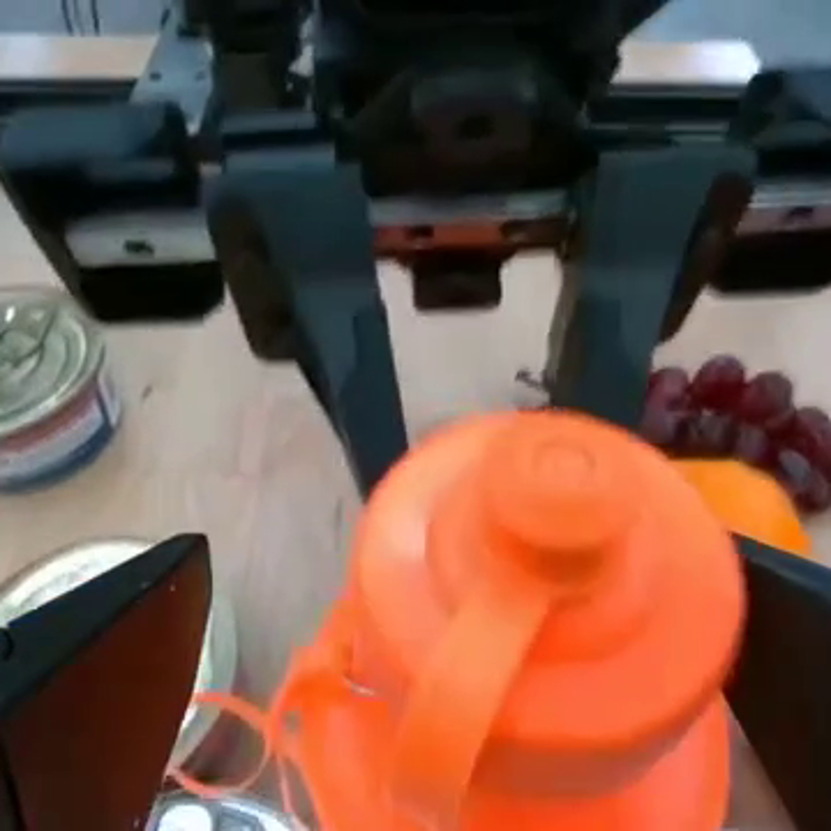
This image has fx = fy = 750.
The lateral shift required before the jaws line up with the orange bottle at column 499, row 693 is 0.2 cm right.
